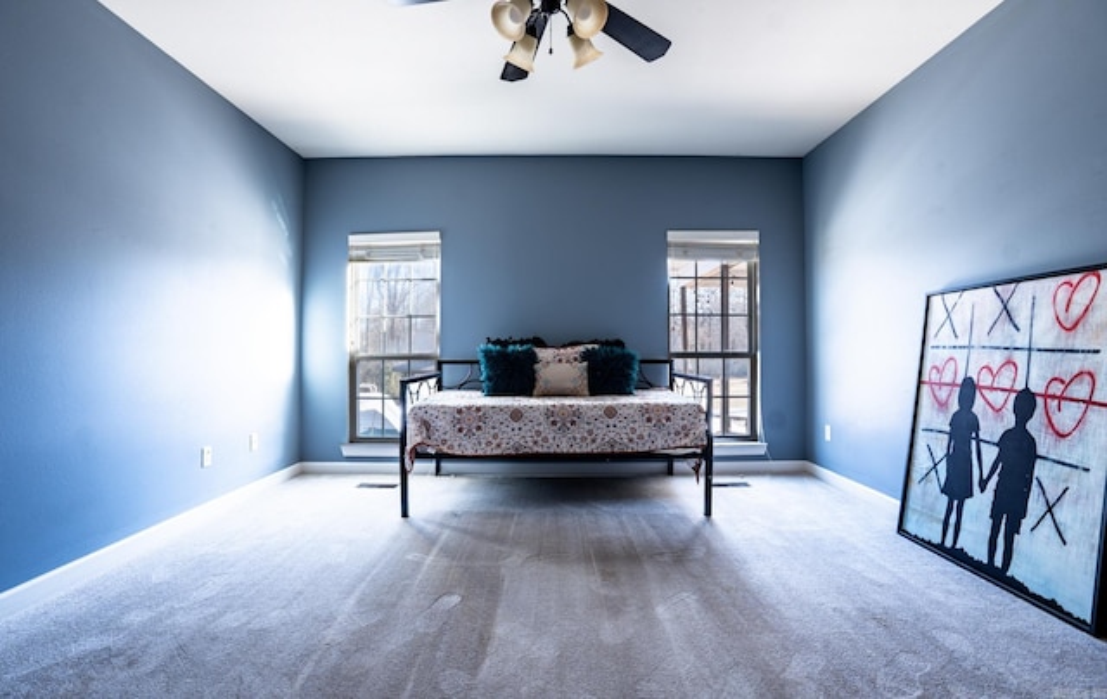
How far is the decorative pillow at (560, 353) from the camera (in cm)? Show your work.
Edges: (536, 354), (585, 351)
Physical size ≈ 34.6 cm
Size in the image = √((585 − 536)² + (354 − 351)²) = 49 px
Focal length ≈ 520 px
Distance = focal length × physical size ÷ size in the image = 520 × 34.6 ÷ 49 = 367.2 cm
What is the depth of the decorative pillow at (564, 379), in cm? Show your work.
Edges: (535, 380), (588, 380)
Physical size ≈ 35.2 cm
Size in the image = 588 − 535 = 53 px
Distance = focal length × physical size ÷ size in the image = 520 × 35.2 ÷ 53 = 345.4 cm
